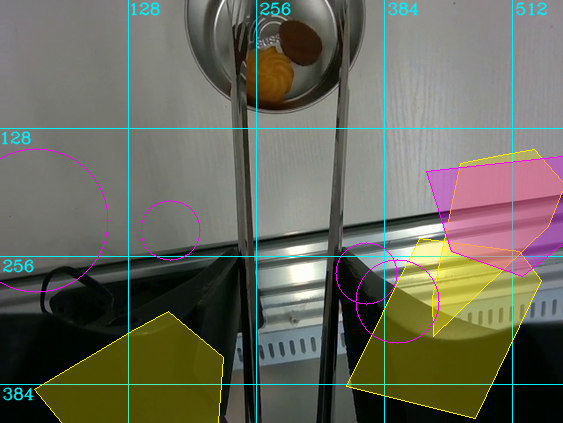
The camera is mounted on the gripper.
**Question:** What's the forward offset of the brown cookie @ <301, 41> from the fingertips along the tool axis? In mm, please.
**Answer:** 183 mm.

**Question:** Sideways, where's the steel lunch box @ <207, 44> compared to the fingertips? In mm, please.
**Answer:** Left 65 mm.

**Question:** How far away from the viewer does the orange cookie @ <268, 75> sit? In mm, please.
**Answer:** 265 mm.

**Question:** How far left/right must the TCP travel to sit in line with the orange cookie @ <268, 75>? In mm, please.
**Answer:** Left 16 mm.

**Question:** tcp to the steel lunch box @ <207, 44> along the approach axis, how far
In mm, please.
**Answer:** 192 mm.

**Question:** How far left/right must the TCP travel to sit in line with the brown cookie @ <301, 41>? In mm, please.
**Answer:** Right 9 mm.

